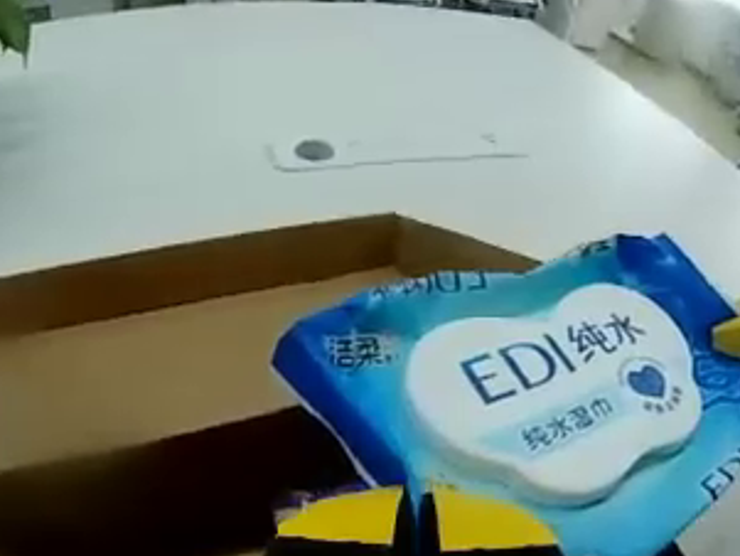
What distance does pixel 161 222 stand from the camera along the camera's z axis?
41.1cm

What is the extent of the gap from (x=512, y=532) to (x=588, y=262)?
0.429ft

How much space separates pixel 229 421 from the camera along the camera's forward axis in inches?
7.96

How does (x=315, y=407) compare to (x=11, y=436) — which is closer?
(x=315, y=407)

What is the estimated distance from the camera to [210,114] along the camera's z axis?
1.803 feet

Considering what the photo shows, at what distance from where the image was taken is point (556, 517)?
11.7 centimetres

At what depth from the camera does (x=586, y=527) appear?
0.116 metres

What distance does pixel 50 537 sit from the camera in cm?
18.7

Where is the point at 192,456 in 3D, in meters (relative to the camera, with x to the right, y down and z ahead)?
(-0.076, 0.075, 0.202)

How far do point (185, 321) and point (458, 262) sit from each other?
0.170 metres

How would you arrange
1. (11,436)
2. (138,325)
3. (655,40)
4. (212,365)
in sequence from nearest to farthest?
(11,436) → (212,365) → (138,325) → (655,40)

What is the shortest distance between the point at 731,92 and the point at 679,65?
22.14 inches

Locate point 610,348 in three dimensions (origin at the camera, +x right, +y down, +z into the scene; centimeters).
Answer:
(8.1, 2.5, 16.0)

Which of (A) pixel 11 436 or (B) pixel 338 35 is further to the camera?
(B) pixel 338 35

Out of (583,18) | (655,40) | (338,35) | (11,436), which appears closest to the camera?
(11,436)

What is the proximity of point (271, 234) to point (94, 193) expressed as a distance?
0.216 meters

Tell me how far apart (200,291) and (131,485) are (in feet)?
0.499

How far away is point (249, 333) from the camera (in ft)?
0.932

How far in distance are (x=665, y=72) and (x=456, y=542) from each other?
15.032 feet

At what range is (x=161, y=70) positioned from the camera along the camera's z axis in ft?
2.047

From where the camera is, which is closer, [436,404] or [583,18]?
[436,404]

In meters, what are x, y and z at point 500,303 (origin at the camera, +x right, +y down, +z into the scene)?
(0.043, 0.009, 0.166)

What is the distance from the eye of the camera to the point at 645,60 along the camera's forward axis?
3671 mm
